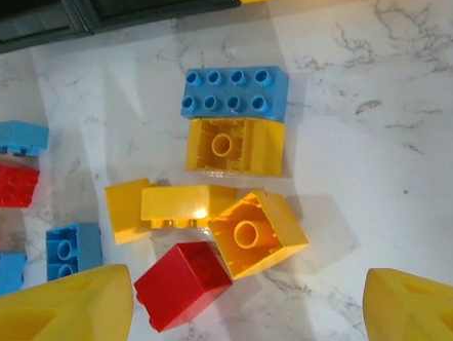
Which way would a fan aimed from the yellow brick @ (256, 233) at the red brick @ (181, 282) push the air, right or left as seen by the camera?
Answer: left
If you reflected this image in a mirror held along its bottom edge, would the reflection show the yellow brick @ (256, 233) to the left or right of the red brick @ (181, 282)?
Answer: right
